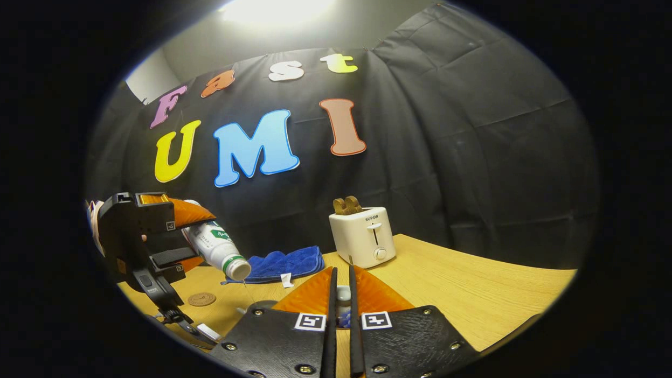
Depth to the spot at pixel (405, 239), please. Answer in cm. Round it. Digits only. 57
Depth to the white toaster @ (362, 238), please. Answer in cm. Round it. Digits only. 41
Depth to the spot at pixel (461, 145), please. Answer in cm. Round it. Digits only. 47
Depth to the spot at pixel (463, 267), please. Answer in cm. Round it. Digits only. 25
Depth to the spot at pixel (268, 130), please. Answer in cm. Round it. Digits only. 69
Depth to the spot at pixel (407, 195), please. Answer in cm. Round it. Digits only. 71
